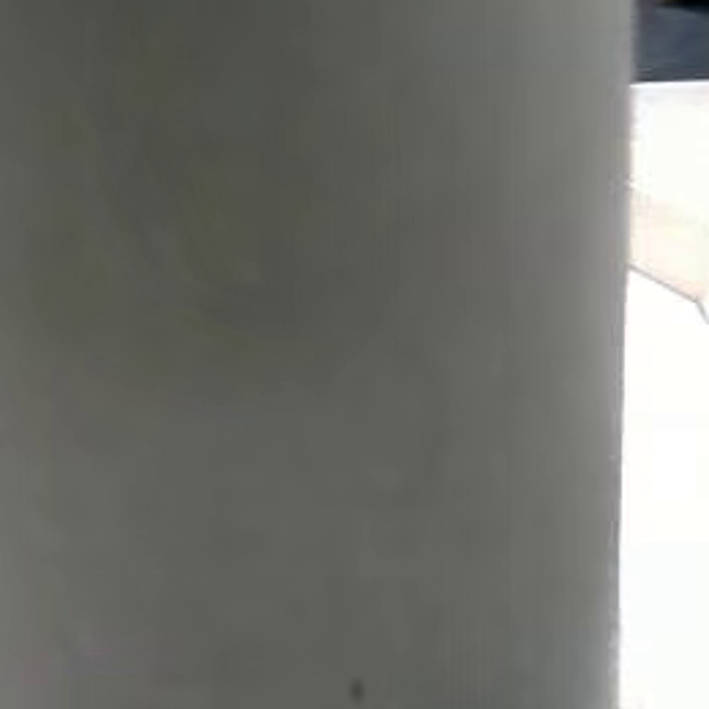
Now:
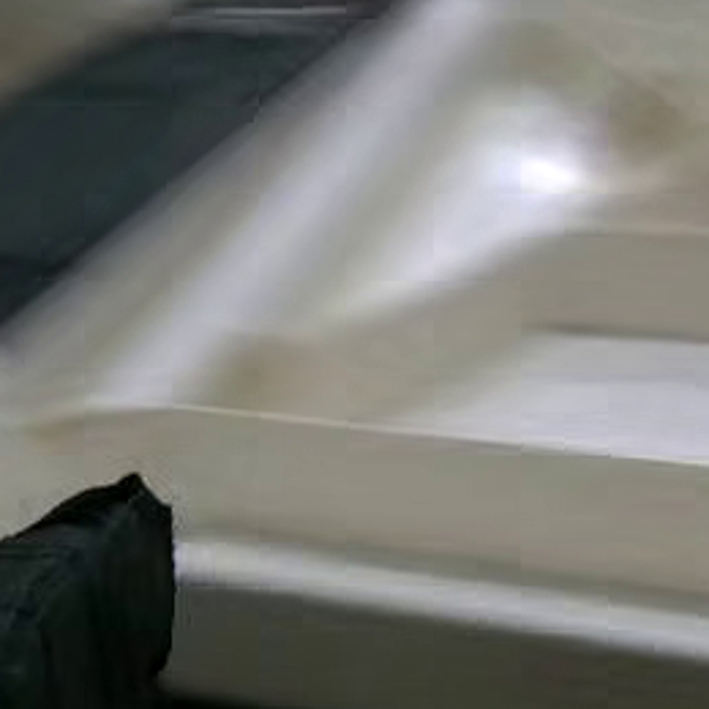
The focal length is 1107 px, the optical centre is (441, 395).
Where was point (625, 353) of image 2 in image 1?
out of view
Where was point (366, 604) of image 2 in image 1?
out of view
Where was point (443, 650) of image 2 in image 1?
out of view
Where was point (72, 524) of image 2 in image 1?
on the gripper
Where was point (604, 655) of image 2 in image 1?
out of view
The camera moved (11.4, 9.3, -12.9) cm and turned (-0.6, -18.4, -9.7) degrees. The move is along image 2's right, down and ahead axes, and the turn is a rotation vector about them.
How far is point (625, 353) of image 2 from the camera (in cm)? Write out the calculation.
In image 1: out of view, so can't triangulate
Depth by eye ≈ 29.1 cm
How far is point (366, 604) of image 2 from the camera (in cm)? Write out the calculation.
In image 1: out of view, so can't triangulate
Depth by eye ≈ 19.4 cm
